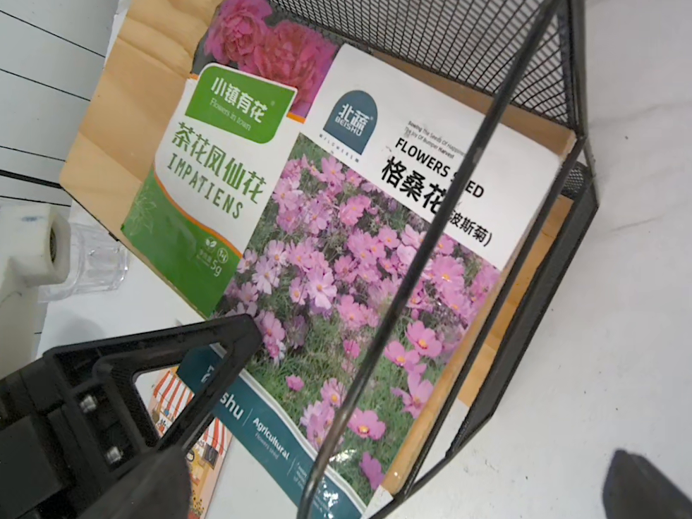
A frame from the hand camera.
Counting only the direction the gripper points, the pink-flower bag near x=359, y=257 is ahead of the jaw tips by 11 cm.
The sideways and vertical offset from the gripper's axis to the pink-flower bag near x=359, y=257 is 2 cm left and 2 cm down.
